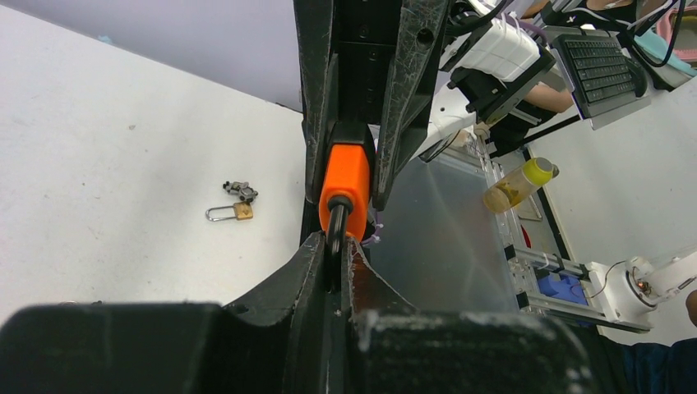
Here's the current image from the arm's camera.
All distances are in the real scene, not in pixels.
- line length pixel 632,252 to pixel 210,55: 93.1 inches
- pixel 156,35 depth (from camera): 27.9 inches
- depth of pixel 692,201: 71.1 inches
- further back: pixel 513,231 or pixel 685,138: pixel 685,138
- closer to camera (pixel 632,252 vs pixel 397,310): pixel 397,310
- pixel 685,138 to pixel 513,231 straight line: 70.5 inches
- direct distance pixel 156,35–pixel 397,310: 32.6 inches
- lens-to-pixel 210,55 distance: 29.3 inches
